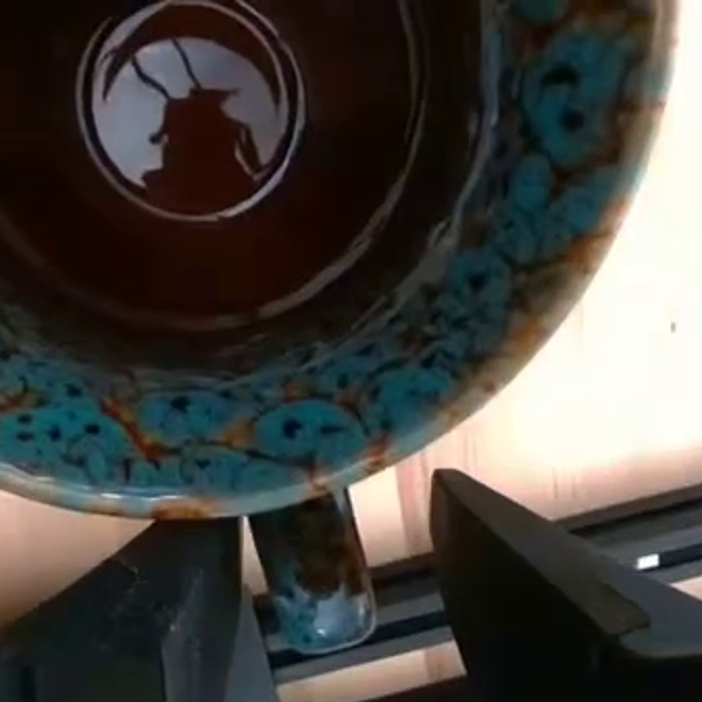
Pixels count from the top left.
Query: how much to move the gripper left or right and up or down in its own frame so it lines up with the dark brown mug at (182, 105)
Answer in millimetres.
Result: left by 34 millimetres and up by 60 millimetres
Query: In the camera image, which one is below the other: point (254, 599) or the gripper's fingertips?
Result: point (254, 599)
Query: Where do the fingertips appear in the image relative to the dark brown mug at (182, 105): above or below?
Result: below
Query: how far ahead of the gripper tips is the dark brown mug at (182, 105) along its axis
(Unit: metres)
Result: approximately 0.075 metres
